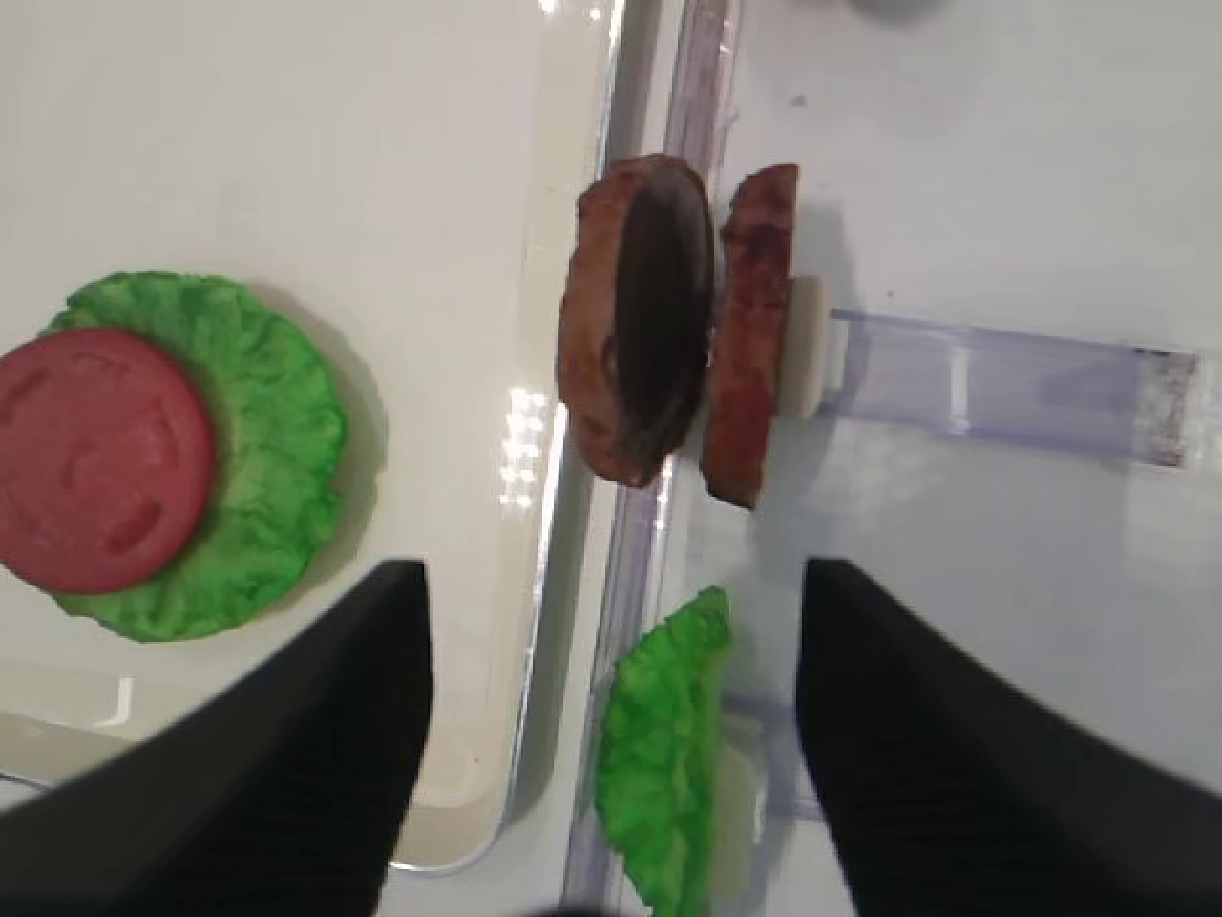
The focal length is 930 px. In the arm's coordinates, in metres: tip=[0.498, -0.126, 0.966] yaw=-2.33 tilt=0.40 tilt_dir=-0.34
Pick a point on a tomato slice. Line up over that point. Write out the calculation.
Tomato slice: at (107, 447)
Spot straight below the gripper: (703, 497)
Gap right in the image ~ -0.185 m
Gap up in the image ~ 0.015 m
Image right, in the arm's axes = (cos(yaw), sin(yaw)) = (cos(-2.33), sin(-2.33)) = (-0.688, -0.725)
Image up, in the arm's axes = (-sin(yaw), cos(yaw)) = (0.725, -0.688)
Move = gap right * image right + gap up * image up = -0.185 * (-0.688, -0.725) + 0.015 * (0.725, -0.688) = (0.138, 0.124) m
Goal = tip + move = (0.498, -0.126) + (0.138, 0.124) = (0.636, -0.002) m
Distance to move = sqrt(0.138**2 + 0.124**2) = 0.186 m
Lined up already (within 0.02 m)? 0.186 >= 0.02, so no
